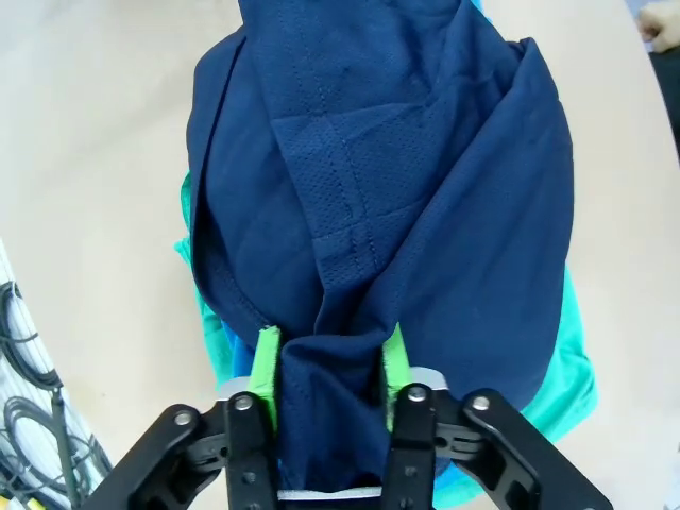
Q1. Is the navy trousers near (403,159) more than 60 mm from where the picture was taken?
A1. yes

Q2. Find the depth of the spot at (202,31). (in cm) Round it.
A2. 23 cm

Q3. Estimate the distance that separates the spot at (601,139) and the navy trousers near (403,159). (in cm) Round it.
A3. 20 cm

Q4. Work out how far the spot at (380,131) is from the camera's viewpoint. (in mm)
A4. 122 mm

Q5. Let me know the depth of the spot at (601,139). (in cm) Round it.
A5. 22 cm

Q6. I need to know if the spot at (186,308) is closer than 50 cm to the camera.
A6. yes

